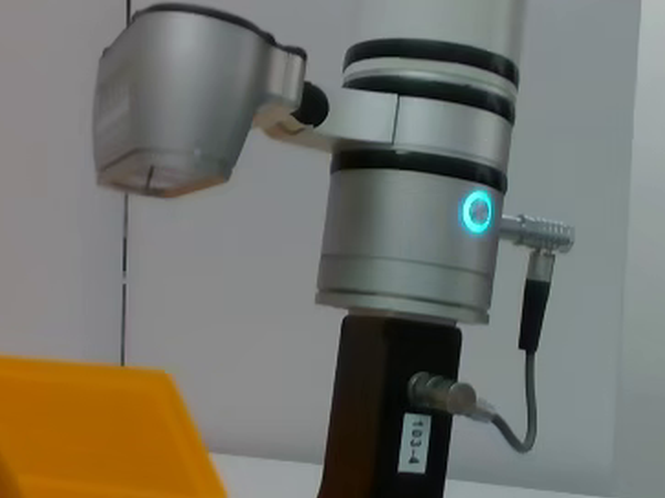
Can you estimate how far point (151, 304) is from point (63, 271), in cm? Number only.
9.5
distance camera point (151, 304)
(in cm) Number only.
92.6
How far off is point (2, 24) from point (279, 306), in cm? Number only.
29.3
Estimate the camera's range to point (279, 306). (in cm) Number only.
89.7
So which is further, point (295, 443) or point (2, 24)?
point (295, 443)
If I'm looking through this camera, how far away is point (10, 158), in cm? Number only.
78.4
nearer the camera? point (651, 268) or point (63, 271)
point (63, 271)
